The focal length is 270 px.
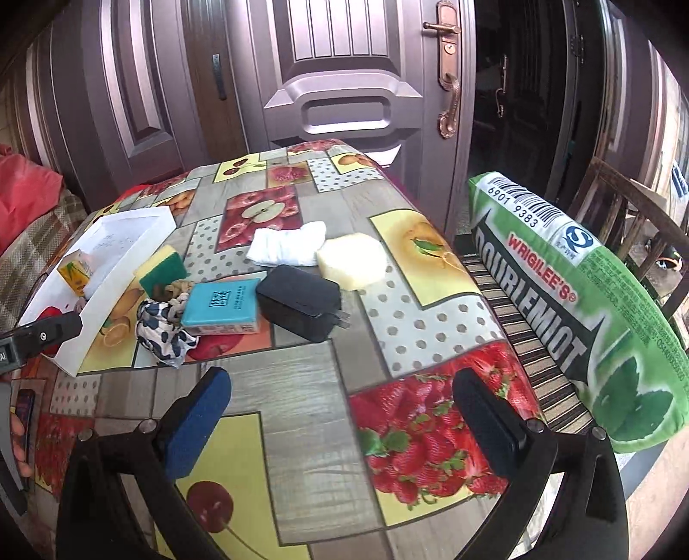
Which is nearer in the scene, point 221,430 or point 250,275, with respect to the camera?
point 221,430

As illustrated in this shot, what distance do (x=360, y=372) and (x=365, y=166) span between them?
0.389 m

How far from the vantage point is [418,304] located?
0.239 meters

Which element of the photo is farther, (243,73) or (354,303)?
(243,73)

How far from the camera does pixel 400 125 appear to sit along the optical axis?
0.769m

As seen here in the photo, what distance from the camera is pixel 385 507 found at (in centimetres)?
12.7

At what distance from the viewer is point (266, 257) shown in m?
0.272

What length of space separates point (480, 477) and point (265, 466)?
0.149m

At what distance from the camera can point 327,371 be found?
20.5 centimetres

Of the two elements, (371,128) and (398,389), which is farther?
(371,128)

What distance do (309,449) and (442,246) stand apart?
25.4 centimetres

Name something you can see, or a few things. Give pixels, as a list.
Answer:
- green gum-pack pillow [572,301]
- phone [23,413]

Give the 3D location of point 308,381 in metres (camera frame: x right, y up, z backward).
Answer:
(-0.027, -0.070, -0.200)

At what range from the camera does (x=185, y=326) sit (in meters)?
0.208

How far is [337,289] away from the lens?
8.51 inches

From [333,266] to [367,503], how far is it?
0.203m

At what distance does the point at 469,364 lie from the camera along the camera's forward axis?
7.43 inches

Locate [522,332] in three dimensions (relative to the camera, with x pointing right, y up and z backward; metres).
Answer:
(0.334, -0.076, -0.406)
